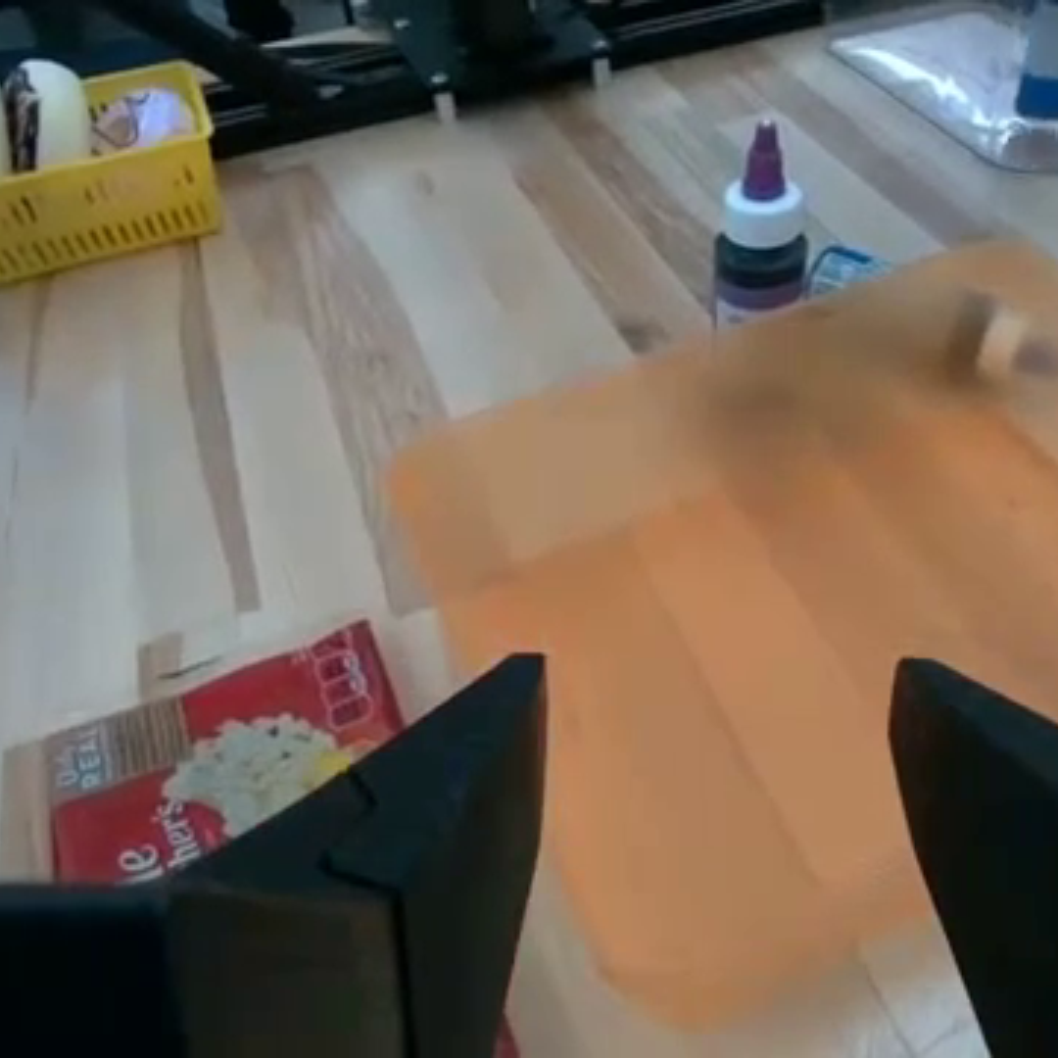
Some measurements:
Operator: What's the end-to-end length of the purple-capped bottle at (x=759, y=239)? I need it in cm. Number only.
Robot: 6.6
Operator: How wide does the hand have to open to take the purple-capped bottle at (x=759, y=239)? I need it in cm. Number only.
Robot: 2.8
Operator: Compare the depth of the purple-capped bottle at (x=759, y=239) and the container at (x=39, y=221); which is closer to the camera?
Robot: purple-capped bottle
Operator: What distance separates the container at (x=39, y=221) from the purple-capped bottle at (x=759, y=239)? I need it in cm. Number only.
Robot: 38.5
